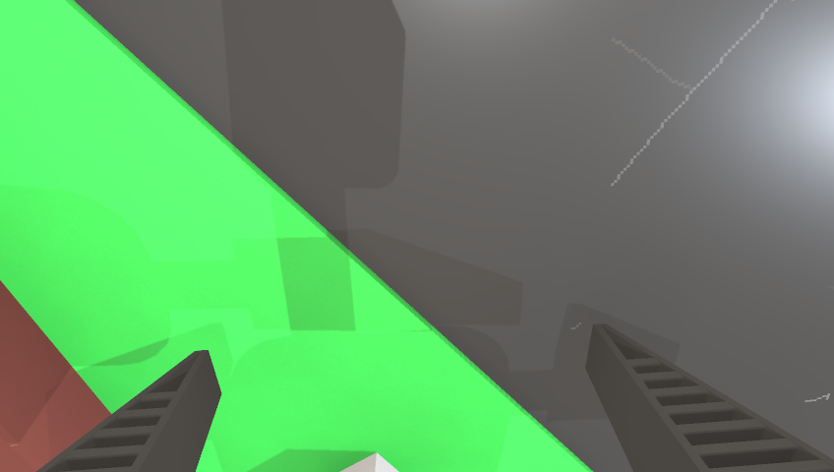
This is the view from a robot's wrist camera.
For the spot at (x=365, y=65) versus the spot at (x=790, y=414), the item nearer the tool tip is the spot at (x=365, y=65).
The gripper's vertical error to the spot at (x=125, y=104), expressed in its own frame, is 6.2 cm up.
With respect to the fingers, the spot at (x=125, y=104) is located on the left.
